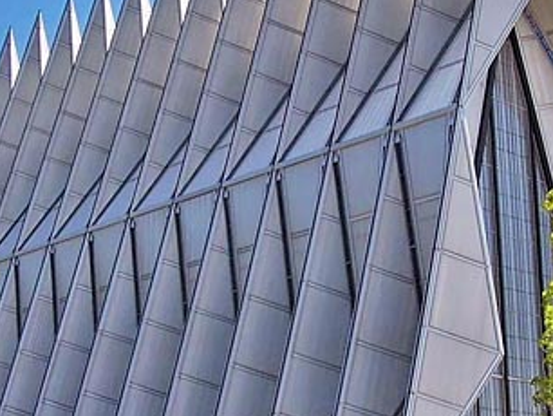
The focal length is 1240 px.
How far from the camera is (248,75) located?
147 ft

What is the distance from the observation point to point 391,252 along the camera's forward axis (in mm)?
35304

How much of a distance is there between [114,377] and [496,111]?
16.4m

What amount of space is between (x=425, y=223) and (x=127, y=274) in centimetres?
1419

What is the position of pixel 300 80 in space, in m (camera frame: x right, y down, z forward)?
(0.81, -4.22, 41.04)

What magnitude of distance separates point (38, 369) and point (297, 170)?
15071 millimetres

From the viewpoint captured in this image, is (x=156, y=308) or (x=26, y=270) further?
(x=26, y=270)

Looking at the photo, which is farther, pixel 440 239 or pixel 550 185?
pixel 550 185

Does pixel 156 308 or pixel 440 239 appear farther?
pixel 156 308

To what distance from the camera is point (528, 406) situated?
37.6m

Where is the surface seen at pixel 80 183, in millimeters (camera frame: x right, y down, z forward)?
(-8210, -1021, 51655)

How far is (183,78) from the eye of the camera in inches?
1891

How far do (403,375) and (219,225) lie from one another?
10138 millimetres

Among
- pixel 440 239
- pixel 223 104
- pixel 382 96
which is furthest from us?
pixel 223 104

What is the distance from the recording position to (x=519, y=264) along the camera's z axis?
1547 inches

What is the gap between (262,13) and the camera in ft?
152

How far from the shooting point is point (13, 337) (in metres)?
51.3

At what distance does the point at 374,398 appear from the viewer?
110ft

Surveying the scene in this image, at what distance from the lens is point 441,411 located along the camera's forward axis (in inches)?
1227

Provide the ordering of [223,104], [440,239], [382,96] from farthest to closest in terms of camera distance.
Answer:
[223,104] > [382,96] > [440,239]

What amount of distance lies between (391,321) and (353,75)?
8663 mm

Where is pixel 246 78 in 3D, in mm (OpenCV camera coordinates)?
(-1104, -4781, 45808)

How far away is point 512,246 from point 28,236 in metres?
22.7
